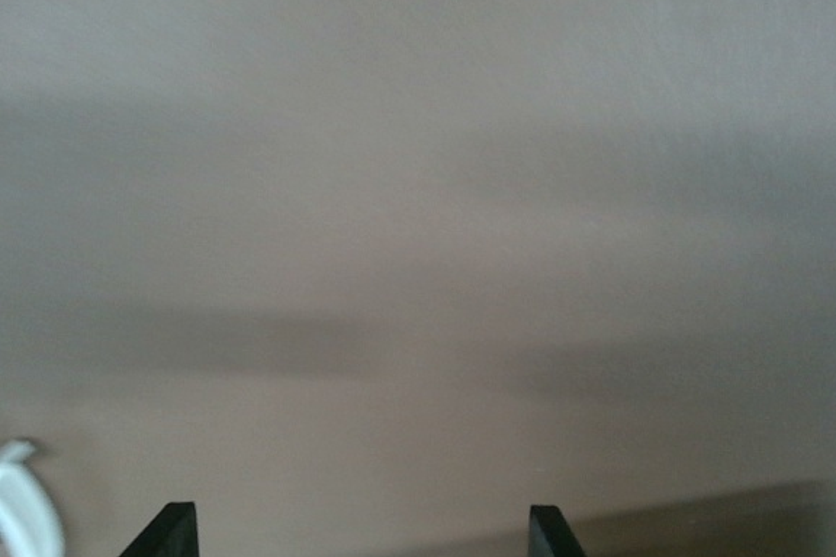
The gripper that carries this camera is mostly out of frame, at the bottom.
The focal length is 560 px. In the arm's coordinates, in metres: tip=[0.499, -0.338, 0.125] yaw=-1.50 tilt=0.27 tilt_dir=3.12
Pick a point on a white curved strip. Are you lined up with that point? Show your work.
White curved strip: pixel (18, 521)
Going straight down, the gripper lands at: (383, 357)
Offset right in the picture: about -0.204 m
Offset up in the picture: about -0.092 m
Picture right, in the arm's axes = (cos(yaw), sin(yaw)) = (cos(-1.50), sin(-1.50)) = (0.071, -0.997)
Picture up, in the arm's axes = (-sin(yaw), cos(yaw)) = (0.997, 0.071)
Move = offset right * picture right + offset up * picture up = -0.204 * (0.071, -0.997) + (-0.092) * (0.997, 0.071) = (-0.106, 0.197) m
Target = tip + move = (0.499, -0.338) + (-0.106, 0.197) = (0.393, -0.141) m
Length of the move = sqrt((-0.106)^2 + 0.197^2) = 0.224 m
Lined up (within 0.02 m)? 0.224 >= 0.02, so no
